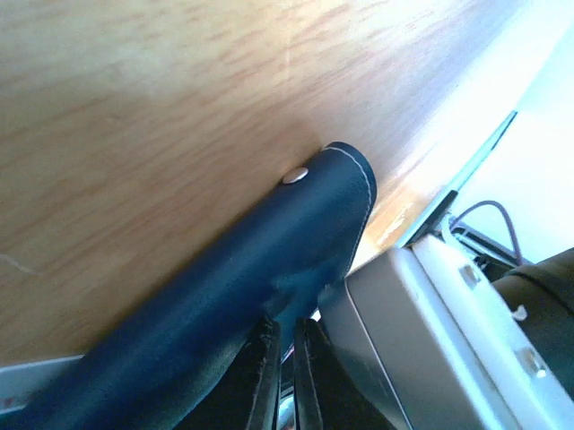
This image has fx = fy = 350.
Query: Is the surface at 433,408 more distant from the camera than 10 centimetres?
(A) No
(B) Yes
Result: (A)
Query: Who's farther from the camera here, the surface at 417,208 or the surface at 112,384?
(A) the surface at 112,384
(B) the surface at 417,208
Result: (B)
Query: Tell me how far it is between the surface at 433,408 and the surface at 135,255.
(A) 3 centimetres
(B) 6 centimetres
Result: (B)
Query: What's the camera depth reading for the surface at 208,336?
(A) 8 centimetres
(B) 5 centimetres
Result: (A)
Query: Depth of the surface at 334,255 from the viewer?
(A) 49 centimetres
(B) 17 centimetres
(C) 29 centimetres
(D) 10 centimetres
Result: (D)
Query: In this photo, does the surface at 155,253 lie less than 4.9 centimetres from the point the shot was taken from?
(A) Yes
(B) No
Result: (B)
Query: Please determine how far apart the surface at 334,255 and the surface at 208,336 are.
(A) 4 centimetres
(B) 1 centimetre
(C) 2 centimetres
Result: (A)
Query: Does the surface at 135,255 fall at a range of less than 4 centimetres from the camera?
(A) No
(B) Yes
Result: (A)
